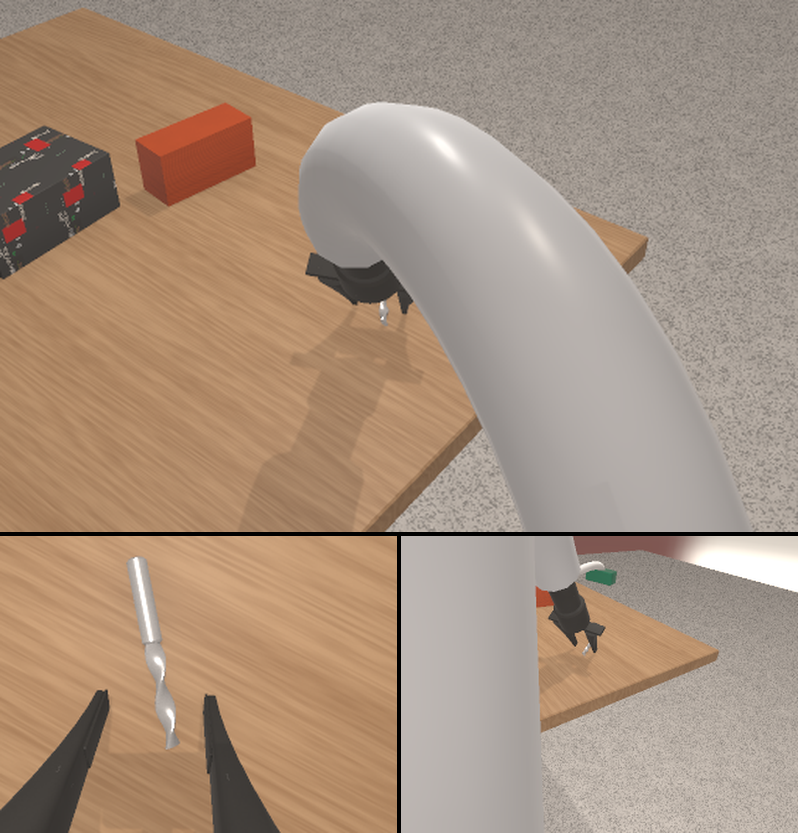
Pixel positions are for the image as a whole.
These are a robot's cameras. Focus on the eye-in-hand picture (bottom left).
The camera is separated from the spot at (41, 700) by 5.6 inches.
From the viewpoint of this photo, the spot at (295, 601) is 5.6 inches away.
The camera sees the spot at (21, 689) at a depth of 5.6 inches.
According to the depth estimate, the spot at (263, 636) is 5.6 inches from the camera.
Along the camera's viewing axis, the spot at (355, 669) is 5.8 inches out.
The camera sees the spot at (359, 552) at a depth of 5.5 inches.
